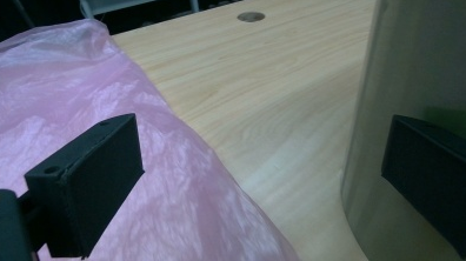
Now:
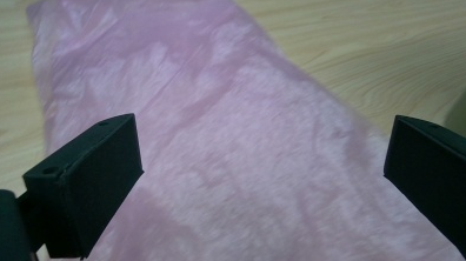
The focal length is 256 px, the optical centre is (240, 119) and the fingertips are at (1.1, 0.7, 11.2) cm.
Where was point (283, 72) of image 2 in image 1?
[153, 125]
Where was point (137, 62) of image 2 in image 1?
[5, 142]
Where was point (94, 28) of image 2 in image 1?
out of view
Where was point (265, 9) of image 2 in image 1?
[164, 60]
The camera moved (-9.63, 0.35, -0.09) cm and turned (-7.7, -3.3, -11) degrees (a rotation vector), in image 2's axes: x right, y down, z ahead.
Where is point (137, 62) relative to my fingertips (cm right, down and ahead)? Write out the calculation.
Match in image 1: (5, 142)
Lens distortion: small
Without the rotation = (5, 142) rotated by (7.7, 3.3, 11) degrees = (32, 65)
Shift in x = 32 - 137 = -105 px
Pixels from centre = 32 - 240 = -208 px
Depth = (focal length * move right - pixels from centre * move ahead) / shift = (256 * (-9.63) - (-208) * (-0.09)) / (-105) = (-2465.28 - 18.72) / (-105) = -2484 / (-105) = 23.7 cm
Right of the camera = (x - centre x) * depth / focal length = (137 - 240) * 23.7 / 256 = -9.5 cm
Down from the camera = (y - centre y) * depth / focal length = (62 - 119) * 23.7 / 256 = -5.3 cm
Offset = (right, down, depth) - fingertips = (-9.5, -5.3, 23.7) - (1.1, 0.7, 11.2) = (-10.6, -6.0, 12.5) cm
Between the fingers? no
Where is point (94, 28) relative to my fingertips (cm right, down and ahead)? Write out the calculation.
Match in image 1: out of view, so can't triangulate
Depth ≈ 26.0 cm
Right of the camera = (x - centre x) * depth / focal length = (94 - 240) * 26.0 / 256 = -14.8 cm
Down from the camera = (y - centre y) * depth / focal length = (28 - 119) * 26.0 / 256 = -9.2 cm
Offset = (right, down, depth) - fingertips = (-14.8, -9.2, 26.0) - (1.1, 0.7, 11.2) = (-15.9, -9.9, 14.8) cm
Between the fingers? no
